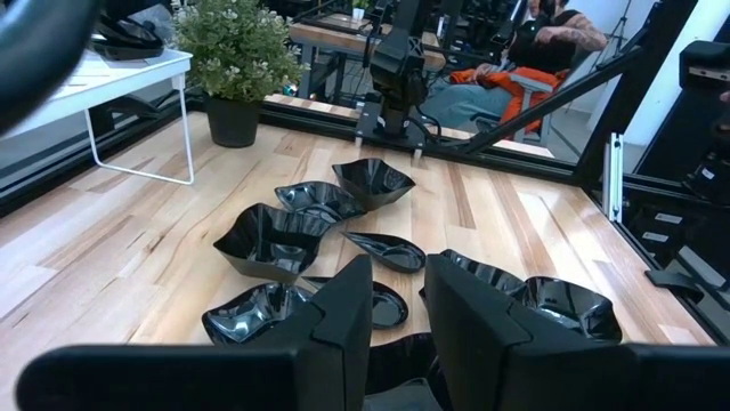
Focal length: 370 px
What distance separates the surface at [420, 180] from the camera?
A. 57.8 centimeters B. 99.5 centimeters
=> A
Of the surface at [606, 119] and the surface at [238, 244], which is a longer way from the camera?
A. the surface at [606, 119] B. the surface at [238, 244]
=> A
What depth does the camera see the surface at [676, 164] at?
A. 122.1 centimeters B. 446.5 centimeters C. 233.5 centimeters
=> C
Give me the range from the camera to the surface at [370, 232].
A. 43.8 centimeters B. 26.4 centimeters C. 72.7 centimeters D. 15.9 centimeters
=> A
